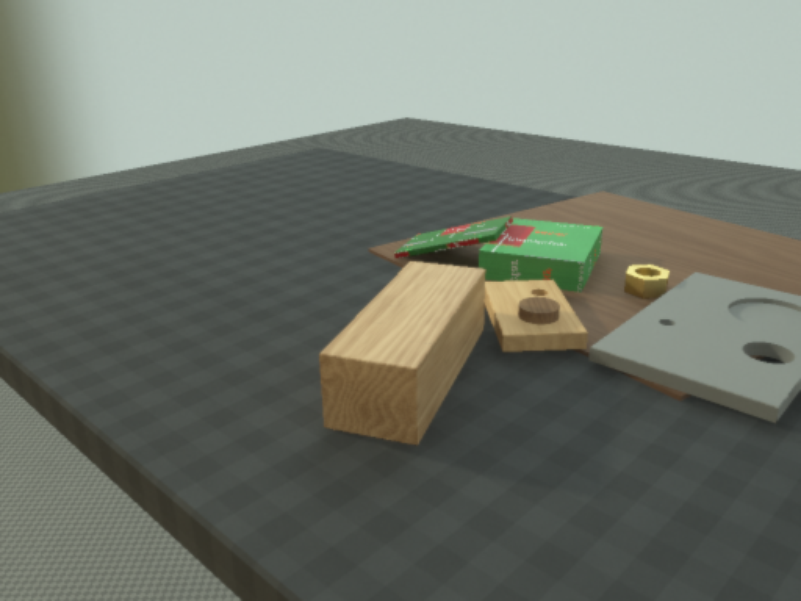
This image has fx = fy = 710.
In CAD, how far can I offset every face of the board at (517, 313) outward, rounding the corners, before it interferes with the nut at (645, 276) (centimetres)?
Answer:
4.8
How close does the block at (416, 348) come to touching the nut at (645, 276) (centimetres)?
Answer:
11.0
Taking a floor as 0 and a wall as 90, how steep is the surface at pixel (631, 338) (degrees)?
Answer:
0
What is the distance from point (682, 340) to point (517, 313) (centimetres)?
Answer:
9.2
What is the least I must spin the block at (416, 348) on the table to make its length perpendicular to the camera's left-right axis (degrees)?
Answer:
20
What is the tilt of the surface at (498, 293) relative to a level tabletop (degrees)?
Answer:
1
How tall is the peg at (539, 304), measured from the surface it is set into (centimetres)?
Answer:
0.7
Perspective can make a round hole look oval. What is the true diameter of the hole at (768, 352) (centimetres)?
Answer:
2.5
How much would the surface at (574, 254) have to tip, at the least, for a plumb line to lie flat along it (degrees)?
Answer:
89
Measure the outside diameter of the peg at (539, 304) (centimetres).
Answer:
2.4
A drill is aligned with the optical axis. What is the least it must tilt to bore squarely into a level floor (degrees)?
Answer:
67
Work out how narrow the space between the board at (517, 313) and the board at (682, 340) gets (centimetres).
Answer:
0.8
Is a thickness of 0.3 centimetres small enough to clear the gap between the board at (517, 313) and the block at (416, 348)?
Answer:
yes
